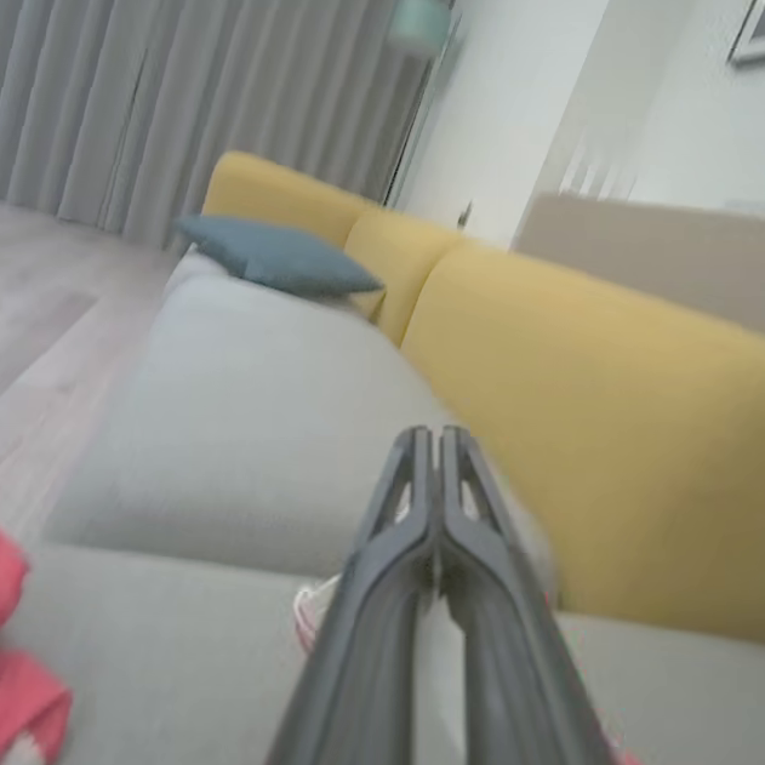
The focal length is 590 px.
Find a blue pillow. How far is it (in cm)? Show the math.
Position in the image: (278, 257)
Edges: (182, 231), (382, 285)
Apparent span = √((382 − 182)² + (285 − 231)²) = 207 px
Real span ≈ 59.5 cm
Depth = focal length × real span ÷ apparent span = 590 × 59.5 ÷ 207 = 169.6 cm
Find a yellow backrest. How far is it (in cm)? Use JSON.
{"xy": [677, 437], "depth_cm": 69.1}
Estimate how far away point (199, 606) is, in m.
0.372
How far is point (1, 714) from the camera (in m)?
0.237
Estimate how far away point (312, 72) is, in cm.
330.1
